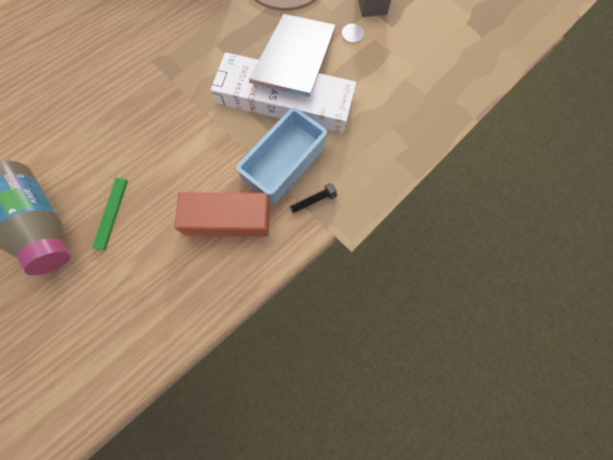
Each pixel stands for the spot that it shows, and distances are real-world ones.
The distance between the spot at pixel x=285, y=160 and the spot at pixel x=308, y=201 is 1.8 inches.
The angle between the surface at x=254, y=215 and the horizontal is 0°.
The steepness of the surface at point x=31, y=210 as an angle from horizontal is 47°.
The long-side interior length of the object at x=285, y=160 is 2.8 inches.
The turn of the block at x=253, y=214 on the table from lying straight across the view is 1°.
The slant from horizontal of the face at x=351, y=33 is 0°.
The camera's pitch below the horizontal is 75°.
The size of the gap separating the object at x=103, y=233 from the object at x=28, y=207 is 0.6 inches.
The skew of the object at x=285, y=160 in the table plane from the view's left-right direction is 51°.
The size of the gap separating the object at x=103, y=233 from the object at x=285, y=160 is 4.0 inches.
